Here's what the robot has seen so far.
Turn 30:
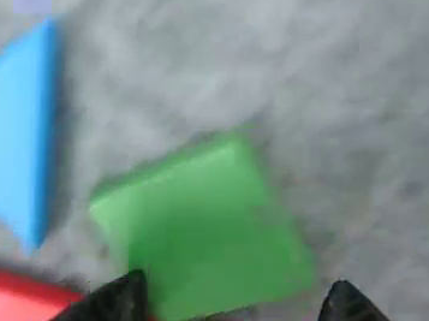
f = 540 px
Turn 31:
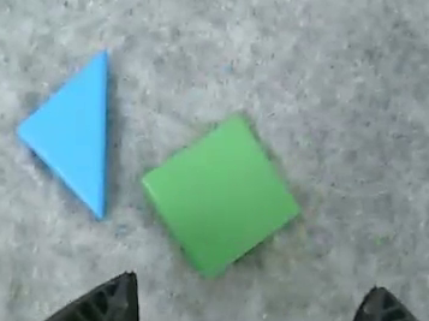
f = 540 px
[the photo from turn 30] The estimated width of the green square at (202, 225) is 31 millimetres.
